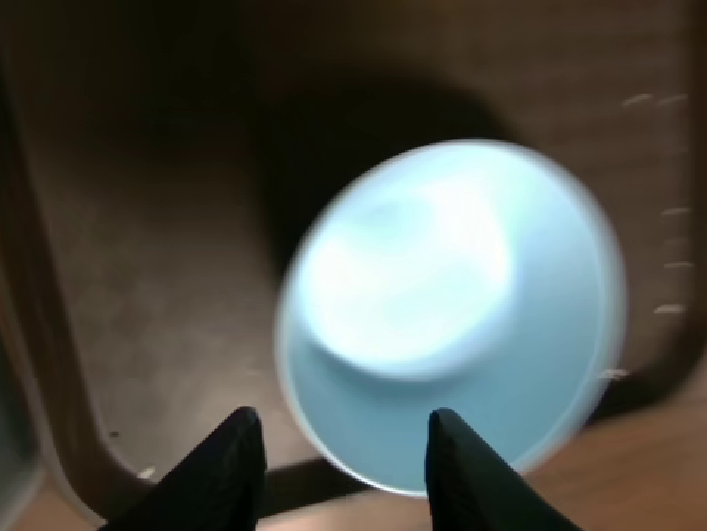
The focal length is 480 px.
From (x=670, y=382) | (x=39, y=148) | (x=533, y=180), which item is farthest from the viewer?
(x=670, y=382)

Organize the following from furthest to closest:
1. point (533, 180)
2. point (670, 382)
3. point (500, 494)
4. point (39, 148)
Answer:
point (670, 382)
point (533, 180)
point (39, 148)
point (500, 494)

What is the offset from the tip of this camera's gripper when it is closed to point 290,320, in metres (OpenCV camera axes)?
(-0.020, -0.013, 0.088)

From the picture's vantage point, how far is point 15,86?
0.153 metres

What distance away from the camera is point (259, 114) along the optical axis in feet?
0.575

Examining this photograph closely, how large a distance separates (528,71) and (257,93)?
113mm

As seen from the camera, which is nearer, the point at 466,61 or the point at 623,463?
the point at 466,61

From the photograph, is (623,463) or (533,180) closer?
(533,180)

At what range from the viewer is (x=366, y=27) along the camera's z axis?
18.0 cm

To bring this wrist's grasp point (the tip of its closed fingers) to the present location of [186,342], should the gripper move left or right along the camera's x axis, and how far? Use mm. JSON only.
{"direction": "left", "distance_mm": 60}

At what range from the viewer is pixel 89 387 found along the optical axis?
0.174 m

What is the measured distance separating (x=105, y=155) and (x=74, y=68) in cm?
3.0

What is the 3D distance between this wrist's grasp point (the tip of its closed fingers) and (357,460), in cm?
8.6

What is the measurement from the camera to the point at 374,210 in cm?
19.0

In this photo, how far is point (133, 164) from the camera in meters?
0.166

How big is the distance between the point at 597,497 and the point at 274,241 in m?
0.219

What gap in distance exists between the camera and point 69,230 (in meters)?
0.164

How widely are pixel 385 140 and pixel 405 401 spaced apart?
0.107m

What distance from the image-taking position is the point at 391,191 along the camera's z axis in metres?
0.189

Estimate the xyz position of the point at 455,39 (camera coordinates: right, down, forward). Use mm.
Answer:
(40, -90, 191)

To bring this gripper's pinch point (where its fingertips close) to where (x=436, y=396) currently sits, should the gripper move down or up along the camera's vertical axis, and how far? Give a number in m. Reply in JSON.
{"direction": "down", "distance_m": 0.021}

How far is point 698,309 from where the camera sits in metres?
0.242

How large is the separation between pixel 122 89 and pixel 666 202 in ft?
0.791

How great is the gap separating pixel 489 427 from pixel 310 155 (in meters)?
0.129

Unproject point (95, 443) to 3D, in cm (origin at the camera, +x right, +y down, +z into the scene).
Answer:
(-9.8, 6.7, 17.6)

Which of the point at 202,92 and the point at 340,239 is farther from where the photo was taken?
the point at 340,239

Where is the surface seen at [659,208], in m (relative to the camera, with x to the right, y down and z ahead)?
(0.145, -0.027, 0.231)
